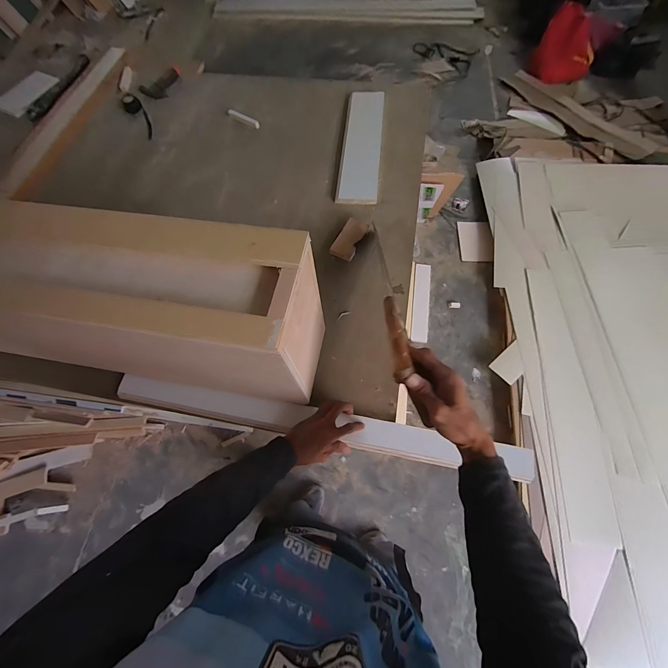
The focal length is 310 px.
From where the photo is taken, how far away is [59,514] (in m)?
1.272

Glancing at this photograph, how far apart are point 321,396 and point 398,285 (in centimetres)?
32.7

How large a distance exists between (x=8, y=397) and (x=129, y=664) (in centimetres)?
175.4

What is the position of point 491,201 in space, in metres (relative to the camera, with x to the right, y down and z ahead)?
(0.881, -0.744, 1.728)

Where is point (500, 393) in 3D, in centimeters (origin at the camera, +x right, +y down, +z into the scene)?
(74.5, 26.5, 138.2)

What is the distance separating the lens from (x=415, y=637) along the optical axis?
378 mm

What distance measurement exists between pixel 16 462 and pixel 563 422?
7.631 feet

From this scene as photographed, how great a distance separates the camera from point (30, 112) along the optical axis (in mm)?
1019

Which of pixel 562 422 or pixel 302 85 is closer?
pixel 302 85

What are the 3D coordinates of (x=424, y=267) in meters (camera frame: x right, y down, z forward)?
(0.495, -0.360, 1.681)

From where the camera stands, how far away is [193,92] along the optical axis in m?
1.053

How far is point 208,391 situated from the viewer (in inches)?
31.18

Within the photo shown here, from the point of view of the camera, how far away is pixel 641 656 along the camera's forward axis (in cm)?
97.0

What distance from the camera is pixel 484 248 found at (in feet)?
5.552

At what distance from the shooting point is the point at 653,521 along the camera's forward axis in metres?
1.172

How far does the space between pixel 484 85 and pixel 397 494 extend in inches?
103.26

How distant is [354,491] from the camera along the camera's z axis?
4.205 feet

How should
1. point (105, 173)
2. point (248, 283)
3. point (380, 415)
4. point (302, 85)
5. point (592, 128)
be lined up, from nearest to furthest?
1. point (248, 283)
2. point (380, 415)
3. point (105, 173)
4. point (302, 85)
5. point (592, 128)

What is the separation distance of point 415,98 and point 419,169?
305 millimetres

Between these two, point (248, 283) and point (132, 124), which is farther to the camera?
point (132, 124)

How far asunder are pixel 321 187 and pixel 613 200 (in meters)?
1.844

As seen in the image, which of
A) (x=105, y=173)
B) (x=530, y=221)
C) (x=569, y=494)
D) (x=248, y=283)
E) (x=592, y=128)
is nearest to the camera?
(x=248, y=283)

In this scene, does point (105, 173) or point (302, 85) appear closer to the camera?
point (105, 173)
